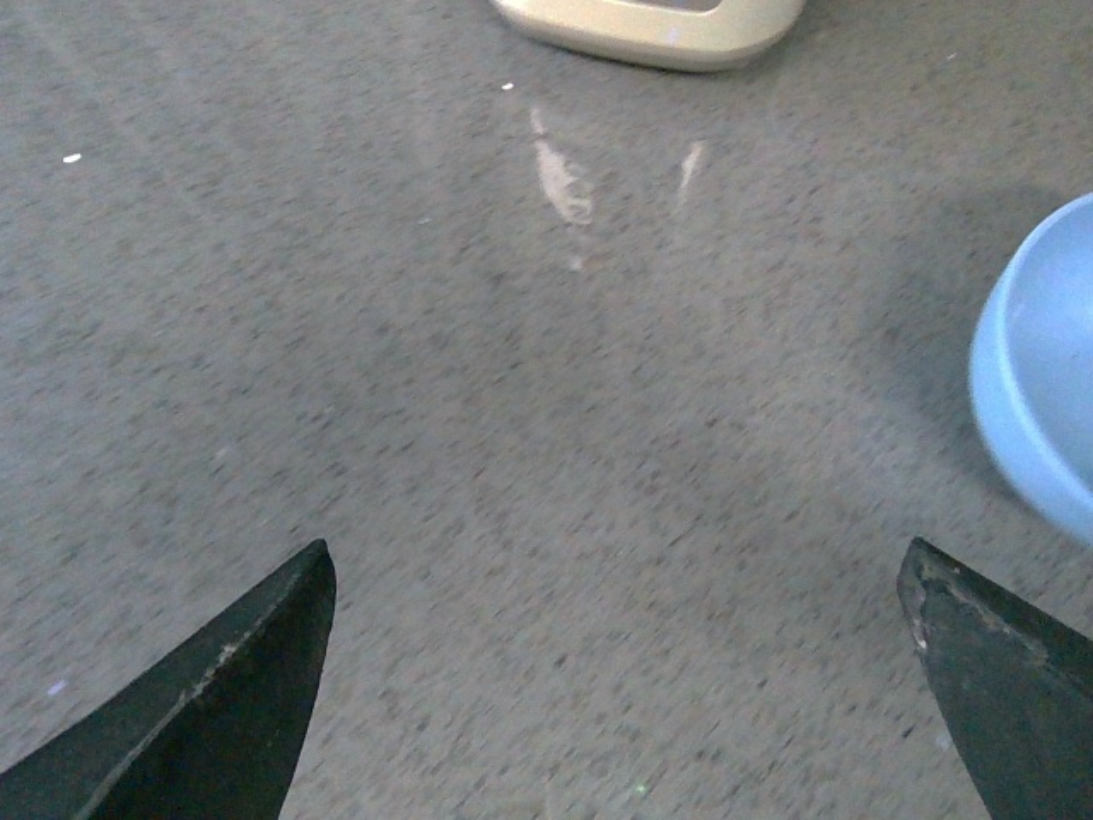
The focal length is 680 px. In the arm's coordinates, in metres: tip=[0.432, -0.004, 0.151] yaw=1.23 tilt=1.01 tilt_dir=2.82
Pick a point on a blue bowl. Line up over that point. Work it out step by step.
Blue bowl: pixel (1037, 460)
Going straight down, the gripper lands at: (571, 685)
Offset right in the picture ≈ 0.134 m
Offset up in the picture ≈ 0.055 m
Picture right, in the arm's axes = (cos(yaw), sin(yaw)) = (cos(1.23), sin(1.23)) = (0.334, 0.942)
Picture up, in the arm's axes = (-sin(yaw), cos(yaw)) = (-0.942, 0.334)
Move = offset right × picture right + offset up × picture up = 0.134 × (0.334, 0.942) + 0.055 × (-0.942, 0.334) = (-0.007, 0.145) m
Target = tip + move = (0.432, -0.004) + (-0.007, 0.145) = (0.425, 0.141) m
Distance to move = √((-0.007)² + 0.145²) = 0.145 m
Lined up already (within 0.02 m)? 0.145 ≥ 0.02, so no
